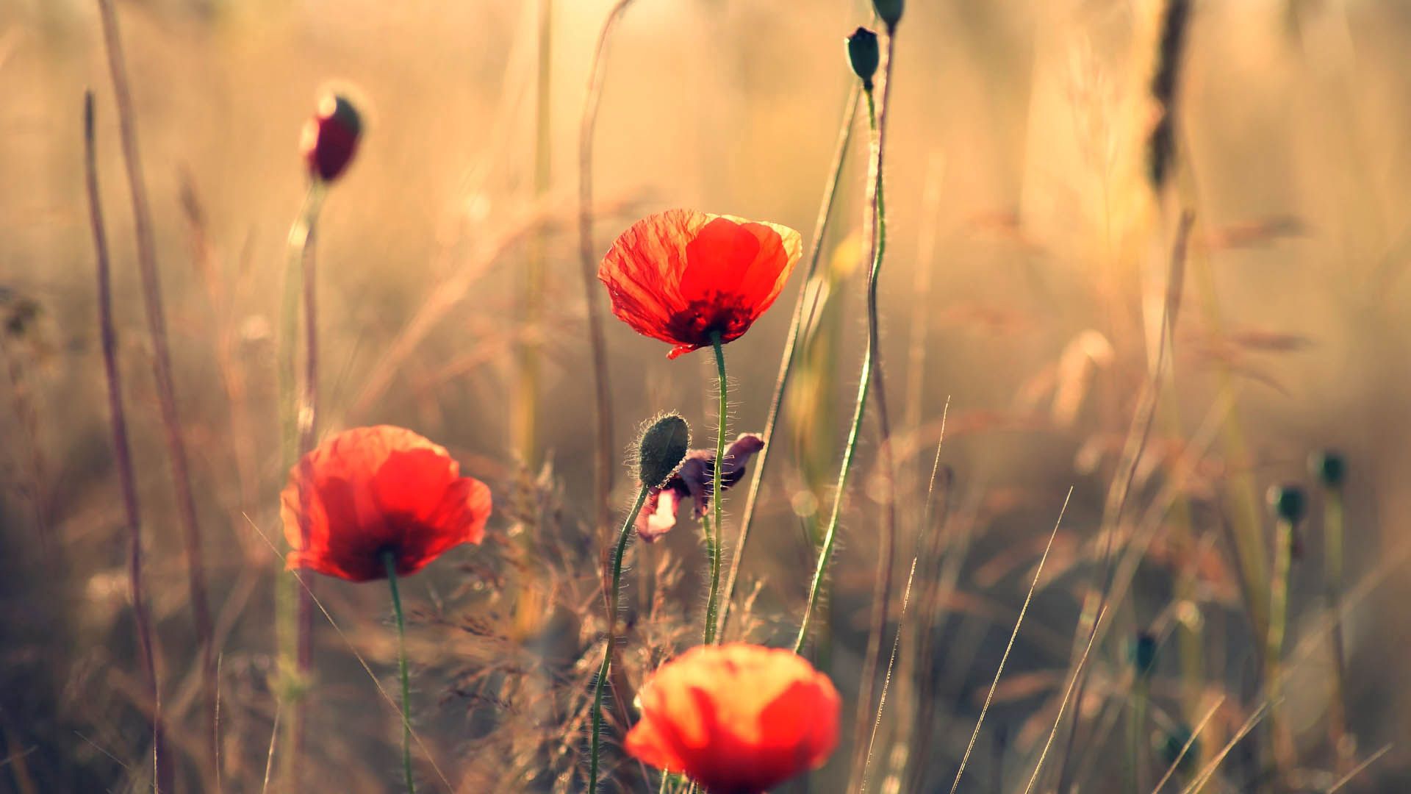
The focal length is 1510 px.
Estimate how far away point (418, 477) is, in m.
0.430
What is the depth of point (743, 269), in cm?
42.3
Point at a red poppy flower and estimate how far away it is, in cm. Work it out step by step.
Position in the image: (378, 505)
Opposite edges: (282, 513), (489, 493)
Size in pixels = sqrt((489 - 282)^2 + (513 - 493)^2) = 208 px
Physical size ≈ 5.9 cm
Depth = focal length * physical size / size in pixels = 1510 * 5.9 / 208 = 42.8 cm
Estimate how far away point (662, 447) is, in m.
0.414
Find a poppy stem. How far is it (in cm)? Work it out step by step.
Position in the image: (868, 366)
Opposite edges: (868, 694), (891, 44)
Size in pixels = sqrt((891 - 868)^2 + (694 - 44)^2) = 650 px
Physical size ≈ 18.7 cm
Depth = focal length * physical size / size in pixels = 1510 * 18.7 / 650 = 43.4 cm
